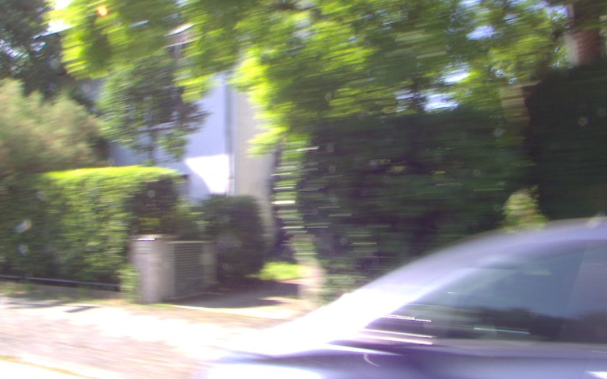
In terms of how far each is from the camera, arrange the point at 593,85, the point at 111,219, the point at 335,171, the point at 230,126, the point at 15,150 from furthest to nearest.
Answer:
1. the point at 230,126
2. the point at 15,150
3. the point at 111,219
4. the point at 335,171
5. the point at 593,85

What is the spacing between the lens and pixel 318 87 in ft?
24.9

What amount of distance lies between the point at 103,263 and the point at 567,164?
7.72 metres

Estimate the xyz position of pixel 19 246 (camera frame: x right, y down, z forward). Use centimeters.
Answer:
(-588, 112, 1154)

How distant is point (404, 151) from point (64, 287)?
24.4 ft

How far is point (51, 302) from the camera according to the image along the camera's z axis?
9713mm

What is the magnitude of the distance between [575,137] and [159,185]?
684cm

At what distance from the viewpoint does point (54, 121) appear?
14.3 meters

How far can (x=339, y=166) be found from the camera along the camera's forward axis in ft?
24.3

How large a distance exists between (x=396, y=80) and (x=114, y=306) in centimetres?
585

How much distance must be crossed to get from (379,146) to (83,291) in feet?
21.4

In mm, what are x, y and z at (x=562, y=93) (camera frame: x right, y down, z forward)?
(2868, -1026, 6503)

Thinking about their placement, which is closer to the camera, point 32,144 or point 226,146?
point 32,144

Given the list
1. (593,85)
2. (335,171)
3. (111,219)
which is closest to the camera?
(593,85)

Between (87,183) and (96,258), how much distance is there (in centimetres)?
136

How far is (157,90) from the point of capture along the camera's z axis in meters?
12.6

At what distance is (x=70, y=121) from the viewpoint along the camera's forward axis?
558 inches

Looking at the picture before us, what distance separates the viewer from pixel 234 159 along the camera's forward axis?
1747 cm

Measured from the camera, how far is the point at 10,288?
1131cm

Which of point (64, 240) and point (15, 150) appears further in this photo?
point (15, 150)

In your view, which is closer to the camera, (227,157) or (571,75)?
(571,75)

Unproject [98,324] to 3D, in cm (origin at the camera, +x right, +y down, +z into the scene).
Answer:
(-296, 186, 802)

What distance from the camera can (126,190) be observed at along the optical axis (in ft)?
32.9
